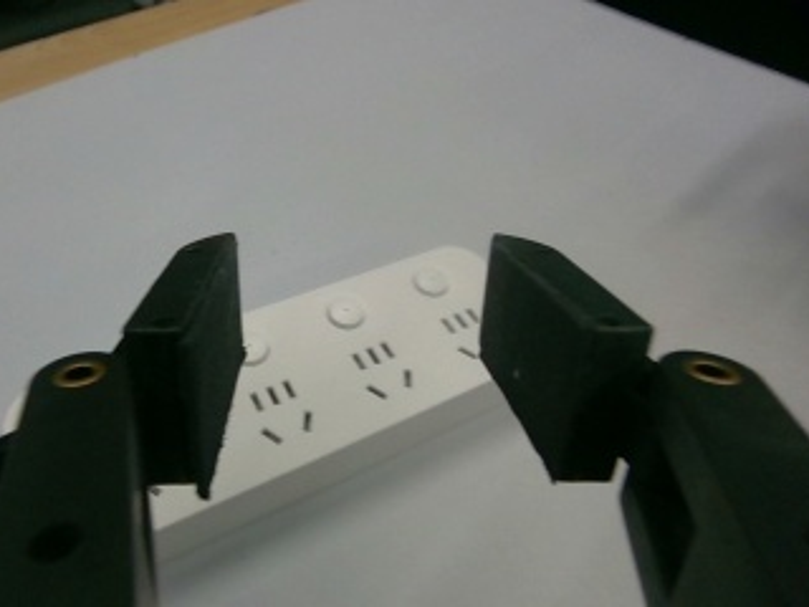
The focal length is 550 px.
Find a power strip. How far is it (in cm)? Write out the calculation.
Location: (365, 378)
Opposite edges: (273, 307), (351, 475)
Size in the image = sqrt((351 - 273)^2 + (475 - 307)^2) = 185 px
Physical size ≈ 7.2 cm
Depth = focal length * physical size / size in the image = 550 * 7.2 / 185 = 21.4 cm
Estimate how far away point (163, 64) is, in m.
0.393
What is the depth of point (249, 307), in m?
0.261
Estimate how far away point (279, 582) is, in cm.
19.2
